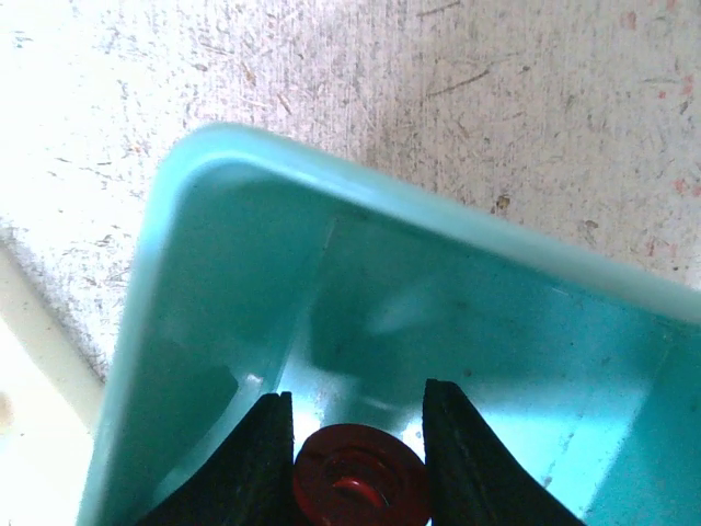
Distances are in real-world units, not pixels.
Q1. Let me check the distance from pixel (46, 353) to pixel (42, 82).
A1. 7 cm.

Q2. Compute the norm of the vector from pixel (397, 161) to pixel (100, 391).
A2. 11 cm.

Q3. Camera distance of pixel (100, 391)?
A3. 12 cm.

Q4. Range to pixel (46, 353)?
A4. 12 cm.

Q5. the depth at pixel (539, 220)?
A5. 10 cm.

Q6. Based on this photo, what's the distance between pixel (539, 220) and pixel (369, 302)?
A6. 5 cm.

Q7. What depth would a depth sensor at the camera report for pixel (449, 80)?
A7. 10 cm.

